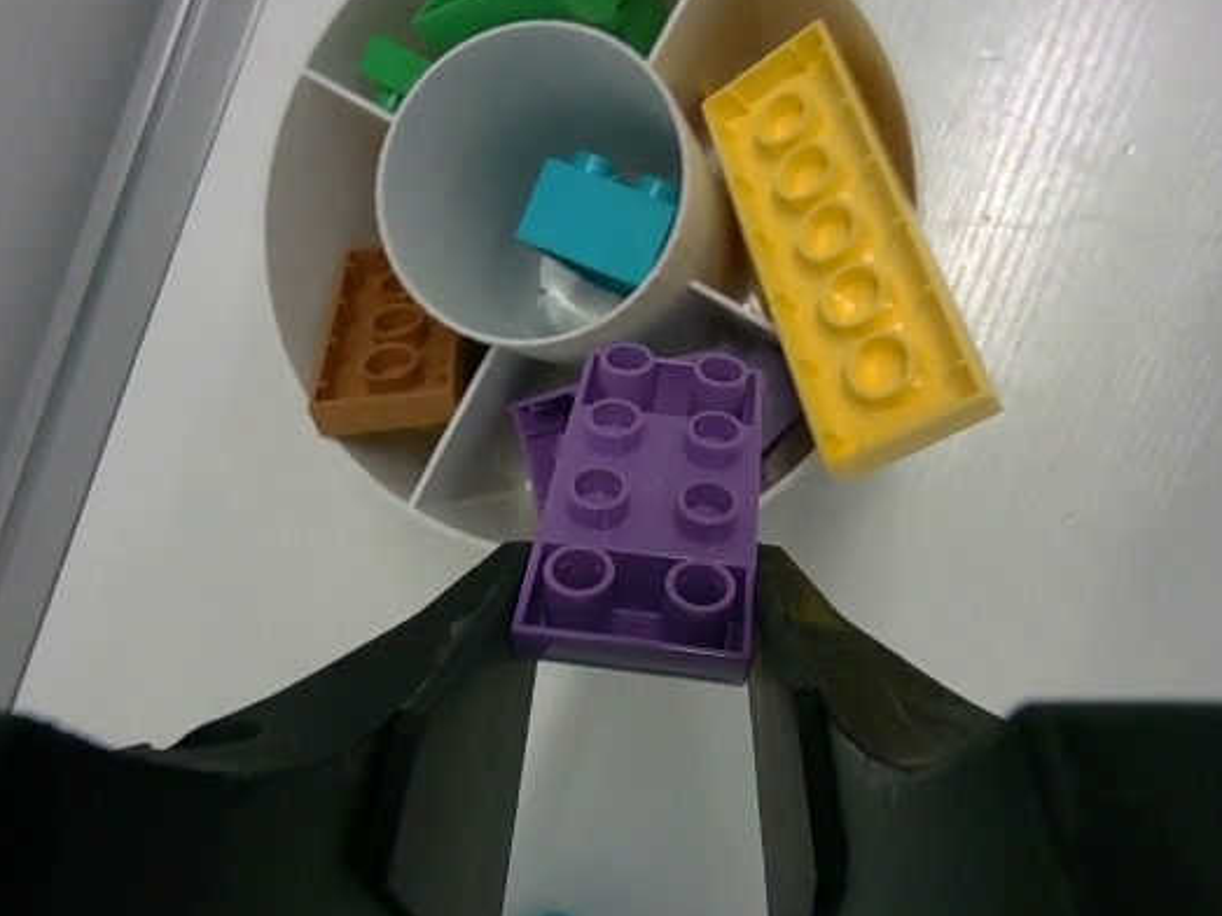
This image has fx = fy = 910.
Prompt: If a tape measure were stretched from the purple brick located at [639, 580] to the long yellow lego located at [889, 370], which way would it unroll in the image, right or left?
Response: Right

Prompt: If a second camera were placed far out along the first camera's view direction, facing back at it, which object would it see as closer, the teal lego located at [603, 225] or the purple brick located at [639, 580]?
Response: The teal lego

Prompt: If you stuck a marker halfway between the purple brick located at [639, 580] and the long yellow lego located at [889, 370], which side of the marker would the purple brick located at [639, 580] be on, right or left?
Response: Left

